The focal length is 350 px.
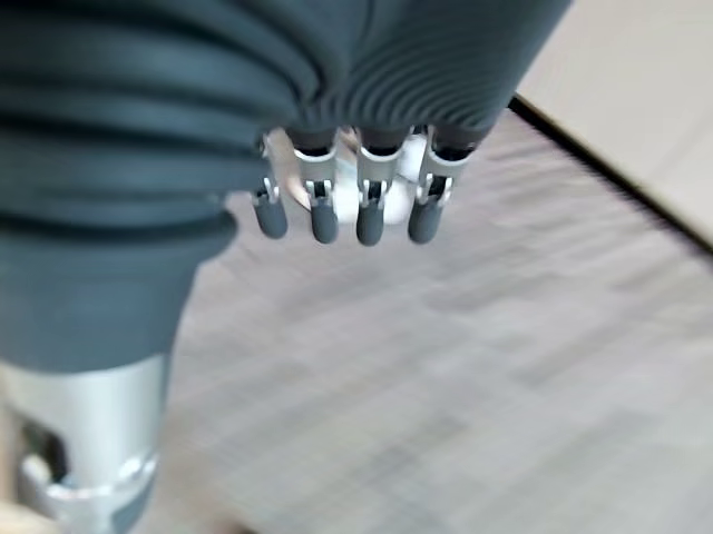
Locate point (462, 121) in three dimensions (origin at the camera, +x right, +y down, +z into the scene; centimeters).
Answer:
(3.3, -4.4, 9.5)

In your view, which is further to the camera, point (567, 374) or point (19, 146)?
point (567, 374)

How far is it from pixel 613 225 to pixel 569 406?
0.509 metres

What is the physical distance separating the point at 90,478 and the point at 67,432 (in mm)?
17

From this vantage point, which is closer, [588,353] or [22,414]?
[22,414]

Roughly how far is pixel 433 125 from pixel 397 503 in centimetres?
50.8

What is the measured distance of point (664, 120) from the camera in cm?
82.4

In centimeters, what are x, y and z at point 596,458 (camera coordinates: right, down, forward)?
(38.9, 26.6, 53.4)

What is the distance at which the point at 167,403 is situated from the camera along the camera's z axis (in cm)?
50.8

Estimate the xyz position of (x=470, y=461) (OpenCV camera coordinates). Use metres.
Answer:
(0.189, 0.257, 0.512)

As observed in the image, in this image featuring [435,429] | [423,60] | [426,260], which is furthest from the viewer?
[426,260]

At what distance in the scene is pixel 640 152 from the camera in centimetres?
89.1

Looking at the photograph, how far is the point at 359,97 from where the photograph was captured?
0.254 feet

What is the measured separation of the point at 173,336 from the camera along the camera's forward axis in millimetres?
76

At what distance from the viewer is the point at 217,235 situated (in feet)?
0.204

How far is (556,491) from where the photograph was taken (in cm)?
50.2

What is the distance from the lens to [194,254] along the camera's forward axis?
0.061 metres

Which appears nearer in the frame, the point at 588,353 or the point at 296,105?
the point at 296,105

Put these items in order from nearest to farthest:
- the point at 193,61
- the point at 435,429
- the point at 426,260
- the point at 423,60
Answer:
the point at 193,61 < the point at 423,60 < the point at 435,429 < the point at 426,260

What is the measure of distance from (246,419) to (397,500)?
0.235 metres

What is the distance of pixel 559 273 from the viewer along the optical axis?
735mm

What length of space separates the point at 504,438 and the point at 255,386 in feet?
1.266

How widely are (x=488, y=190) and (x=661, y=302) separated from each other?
1.381ft
